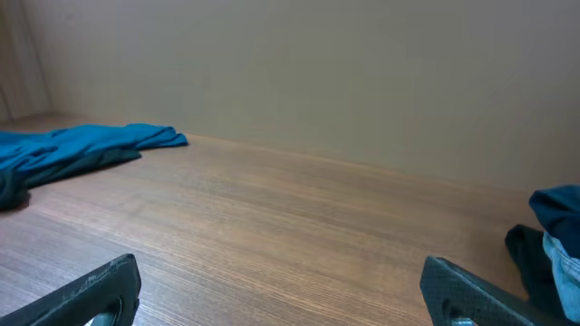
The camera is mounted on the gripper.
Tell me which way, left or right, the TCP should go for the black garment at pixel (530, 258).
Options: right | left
right

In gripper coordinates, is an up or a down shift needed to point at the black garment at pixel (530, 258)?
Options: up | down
down

